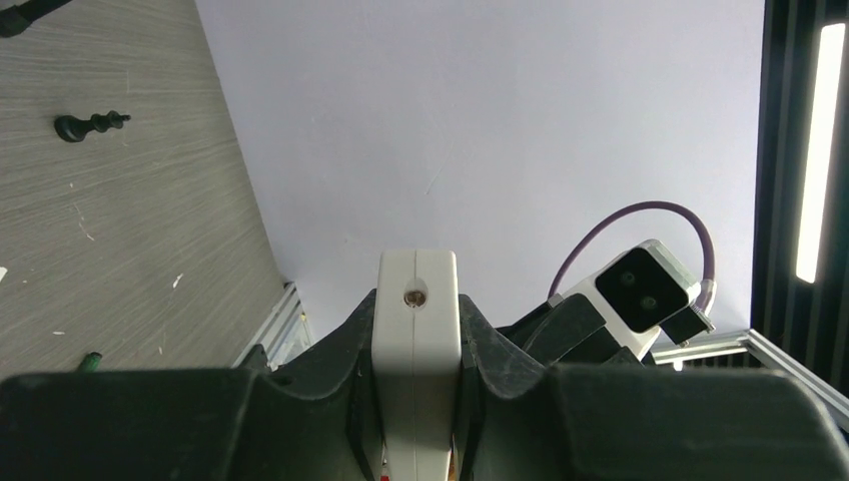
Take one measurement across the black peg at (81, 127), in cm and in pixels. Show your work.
True span: about 5.8 cm
Edge pixels: (56, 130), (122, 123)
Apparent span = sqrt((122 - 56)^2 + (130 - 123)^2) = 66 px
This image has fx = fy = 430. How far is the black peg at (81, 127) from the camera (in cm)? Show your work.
Depth = focal length * true span / apparent span = 430 * 5.8 / 66 = 37.8 cm
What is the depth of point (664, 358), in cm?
91.6
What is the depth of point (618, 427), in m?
0.032
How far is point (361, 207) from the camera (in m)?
0.830
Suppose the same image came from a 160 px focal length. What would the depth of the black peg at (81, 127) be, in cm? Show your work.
Depth = focal length * true span / apparent span = 160 * 5.8 / 66 = 14.1 cm
